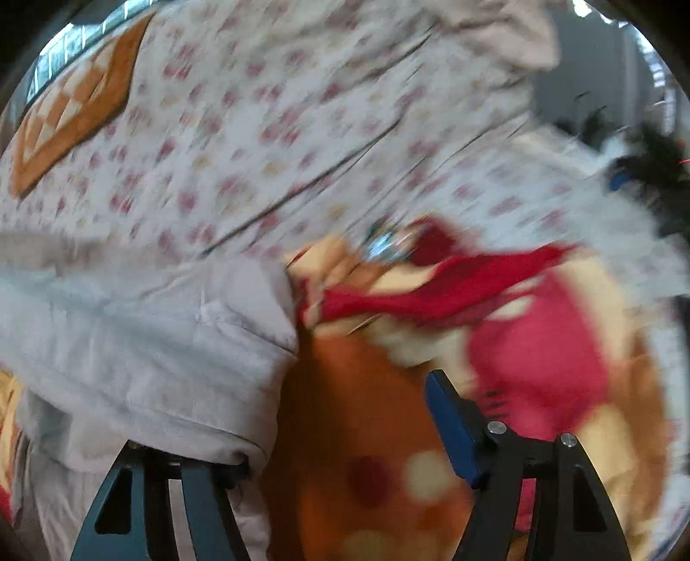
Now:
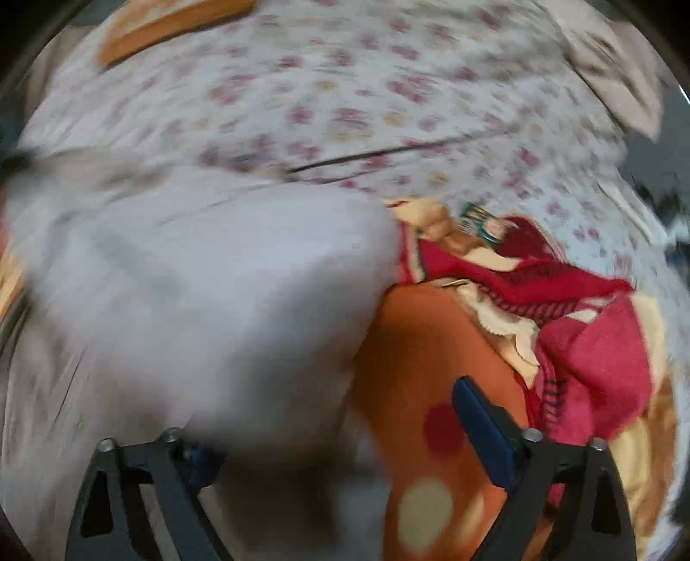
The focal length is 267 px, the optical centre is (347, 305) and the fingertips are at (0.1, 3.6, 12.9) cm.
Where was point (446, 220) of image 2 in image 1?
[346, 257]
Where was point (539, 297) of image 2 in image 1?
[459, 303]
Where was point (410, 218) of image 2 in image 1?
[313, 266]
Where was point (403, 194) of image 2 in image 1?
[308, 239]
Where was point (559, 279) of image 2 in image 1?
[478, 275]
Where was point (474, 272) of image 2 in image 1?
[381, 304]
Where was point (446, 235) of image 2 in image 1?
[350, 271]
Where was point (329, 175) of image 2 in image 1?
[232, 249]
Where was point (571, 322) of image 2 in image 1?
[496, 322]
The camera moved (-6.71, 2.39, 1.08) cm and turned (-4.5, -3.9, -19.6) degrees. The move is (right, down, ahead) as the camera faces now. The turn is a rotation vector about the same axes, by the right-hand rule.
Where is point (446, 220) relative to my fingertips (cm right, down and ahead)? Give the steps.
In image 1: (346, 257)
Lens distortion: too large to triangulate
Estimated depth ≈ 26.5 cm
Right of the camera ≈ 10.7 cm
Down from the camera ≈ -9.2 cm
From the fingertips = (right, down, depth) - fingertips = (10.7, -9.2, 26.5) - (0.1, 3.6, 12.9) = (10.6, -12.8, 13.6) cm
Would the fingertips close on that exact spot? no
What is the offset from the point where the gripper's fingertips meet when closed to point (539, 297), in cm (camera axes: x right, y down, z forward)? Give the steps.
In image 1: (459, 303)
Lens distortion: too large to triangulate
Estimated depth ≈ 19.9 cm
Right of the camera ≈ 17.7 cm
Down from the camera ≈ -0.7 cm
From the fingertips = (right, down, depth) - fingertips = (17.7, -0.7, 19.9) - (0.1, 3.6, 12.9) = (17.6, -4.3, 7.0) cm
Would the fingertips close on that exact spot? no
